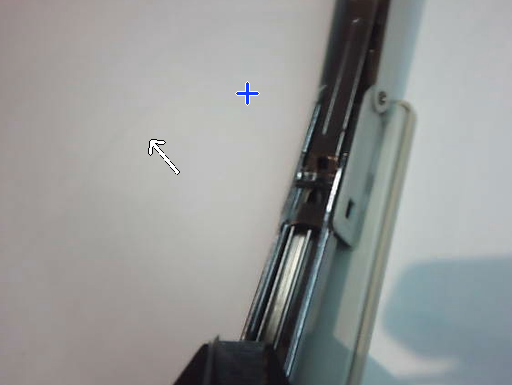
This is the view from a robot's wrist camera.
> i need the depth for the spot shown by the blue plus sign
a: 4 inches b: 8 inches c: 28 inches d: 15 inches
b
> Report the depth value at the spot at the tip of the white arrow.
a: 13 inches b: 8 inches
b
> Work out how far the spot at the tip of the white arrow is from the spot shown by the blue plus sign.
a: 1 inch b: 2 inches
b
